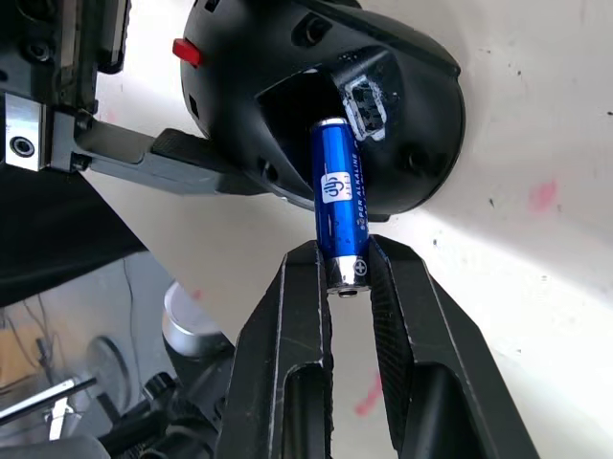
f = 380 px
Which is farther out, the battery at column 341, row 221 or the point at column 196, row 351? the point at column 196, row 351
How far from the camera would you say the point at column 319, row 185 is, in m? about 0.103 metres
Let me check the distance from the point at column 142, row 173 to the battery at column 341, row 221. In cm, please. about 6.7 centimetres
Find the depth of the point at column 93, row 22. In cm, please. about 11.0 centimetres
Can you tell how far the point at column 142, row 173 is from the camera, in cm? about 11.8 centimetres
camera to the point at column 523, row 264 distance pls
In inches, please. about 4.1 inches
